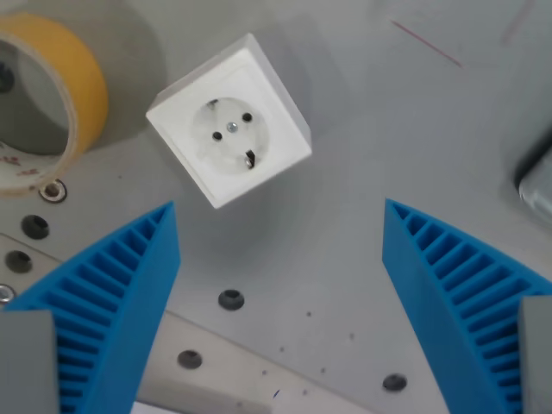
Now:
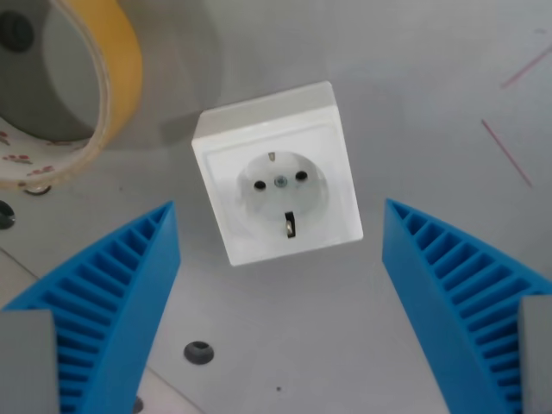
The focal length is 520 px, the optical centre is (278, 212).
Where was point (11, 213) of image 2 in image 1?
[46, 225]
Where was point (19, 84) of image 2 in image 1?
[14, 117]
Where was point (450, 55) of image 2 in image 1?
out of view
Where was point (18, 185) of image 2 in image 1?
[29, 190]
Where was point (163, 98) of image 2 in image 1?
[125, 92]
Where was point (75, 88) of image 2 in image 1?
[56, 106]
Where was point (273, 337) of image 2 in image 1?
[287, 269]
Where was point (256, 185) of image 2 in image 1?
[214, 137]
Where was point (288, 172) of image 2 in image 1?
[234, 117]
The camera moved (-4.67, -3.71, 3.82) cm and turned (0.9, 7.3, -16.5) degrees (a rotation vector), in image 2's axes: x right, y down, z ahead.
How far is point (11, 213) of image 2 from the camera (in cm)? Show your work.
Match in image 1: (46, 225)
Lens distortion: small
Corrected for the turn = (46, 225) rotated by (-0.9, -7.3, 16.5) degrees = (-32, 153)
Disparity in y = 153 − 213 = -60 px
Pixels from centre = 153 − 212 = -59 px
Depth = (focal length × move down − pixels from centre × move ahead) ÷ disparity = (520 × (-3.71) − (-59) × 3.82) ÷ (-60) = (-1929.2 − (-225.38)) ÷ (-60) = -1703.82 ÷ (-60) = 28.4 cm
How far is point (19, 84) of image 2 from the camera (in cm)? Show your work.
Match in image 1: (14, 117)
Lens distortion: small
Corrected for the turn = (14, 117) rotated by (-0.9, -7.3, 16.5) degrees = (-33, 33)
Disparity in x = -33 − 19 = -52 px
Pixels from centre = -33 − 278 = -311 px
Depth = (focal length × move right − pixels from centre × move ahead) ÷ disparity = (520 × (-4.67) − (-311) × 3.82) ÷ (-52) = (-2428.4 − (-1188.02)) ÷ (-52) = -1240.38 ÷ (-52) = 23.9 cm
